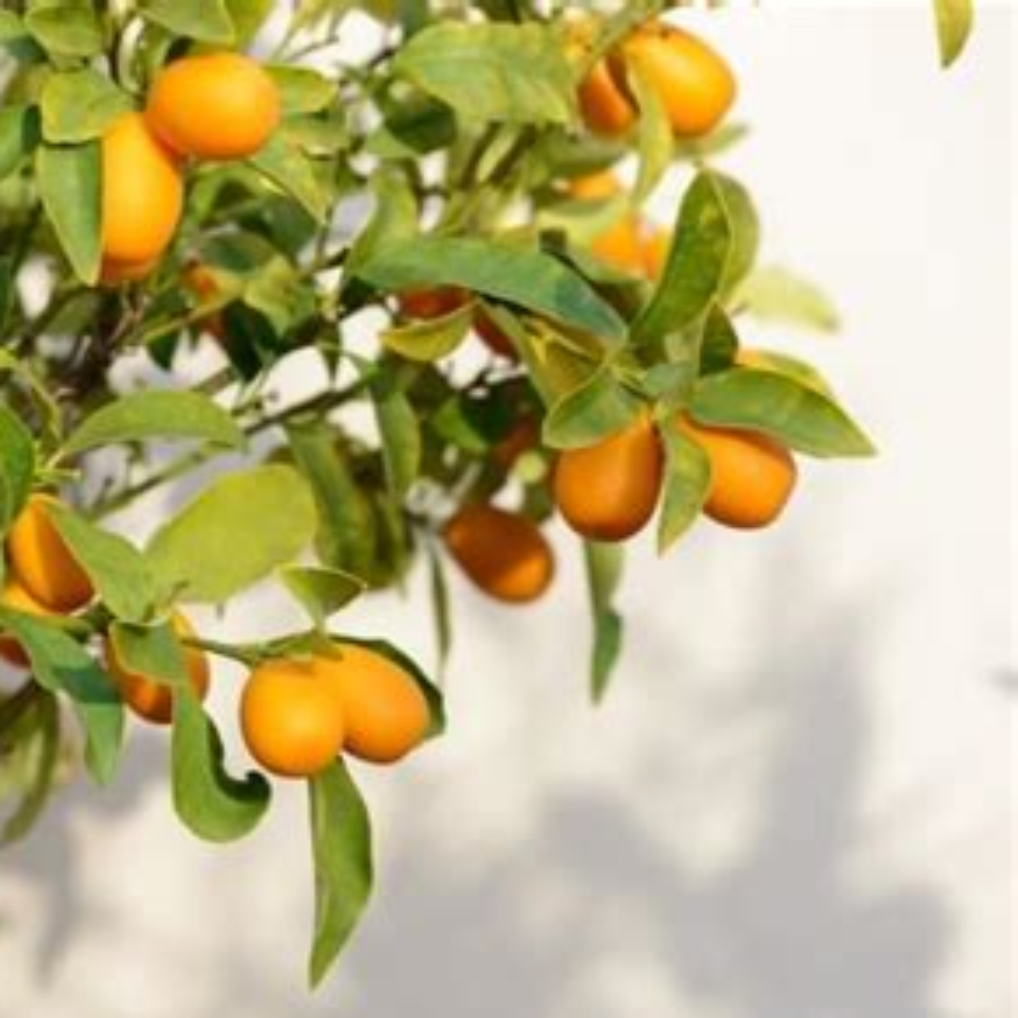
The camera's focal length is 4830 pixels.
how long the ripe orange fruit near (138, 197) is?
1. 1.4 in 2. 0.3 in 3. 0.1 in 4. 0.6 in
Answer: 1
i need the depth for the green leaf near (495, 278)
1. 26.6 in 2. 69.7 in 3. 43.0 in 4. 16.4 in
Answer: 3
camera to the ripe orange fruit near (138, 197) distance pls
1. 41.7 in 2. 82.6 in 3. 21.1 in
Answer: 1
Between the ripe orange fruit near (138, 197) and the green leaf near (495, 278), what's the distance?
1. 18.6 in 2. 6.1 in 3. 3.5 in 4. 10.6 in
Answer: 3
